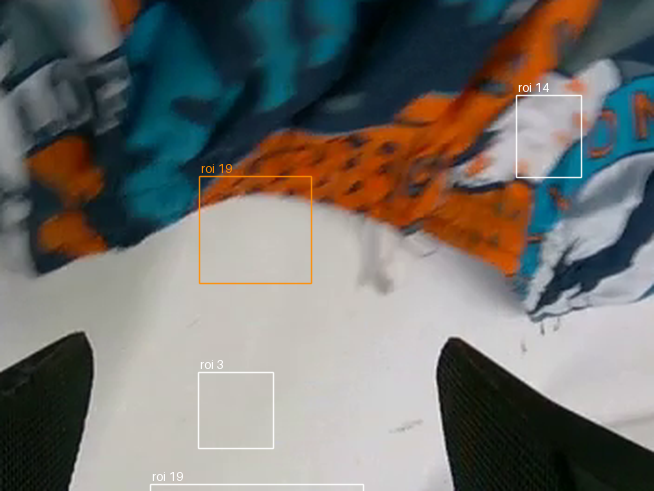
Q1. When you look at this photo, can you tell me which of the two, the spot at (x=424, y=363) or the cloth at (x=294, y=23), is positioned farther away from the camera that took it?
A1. the spot at (x=424, y=363)

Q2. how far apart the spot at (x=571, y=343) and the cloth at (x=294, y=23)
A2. 300 mm

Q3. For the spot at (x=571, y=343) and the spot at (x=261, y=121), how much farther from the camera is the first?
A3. 224 mm

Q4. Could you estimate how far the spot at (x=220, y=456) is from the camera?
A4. 322 mm

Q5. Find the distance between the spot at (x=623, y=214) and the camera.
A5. 321 mm

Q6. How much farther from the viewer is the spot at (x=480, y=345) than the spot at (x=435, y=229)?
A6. 87 mm

